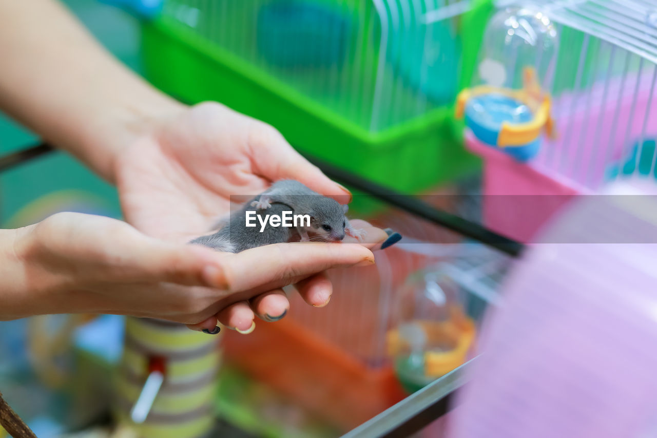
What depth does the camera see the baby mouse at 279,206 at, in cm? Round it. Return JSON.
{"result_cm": 58}
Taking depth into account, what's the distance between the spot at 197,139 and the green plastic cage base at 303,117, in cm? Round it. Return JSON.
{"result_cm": 27}
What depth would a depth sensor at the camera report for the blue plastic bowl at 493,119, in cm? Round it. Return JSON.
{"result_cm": 82}
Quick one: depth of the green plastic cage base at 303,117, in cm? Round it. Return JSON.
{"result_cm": 90}
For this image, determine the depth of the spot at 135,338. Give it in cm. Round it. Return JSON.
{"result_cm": 80}
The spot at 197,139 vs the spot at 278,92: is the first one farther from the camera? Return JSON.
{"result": false}
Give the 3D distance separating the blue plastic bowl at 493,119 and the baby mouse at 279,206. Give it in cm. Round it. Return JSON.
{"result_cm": 30}
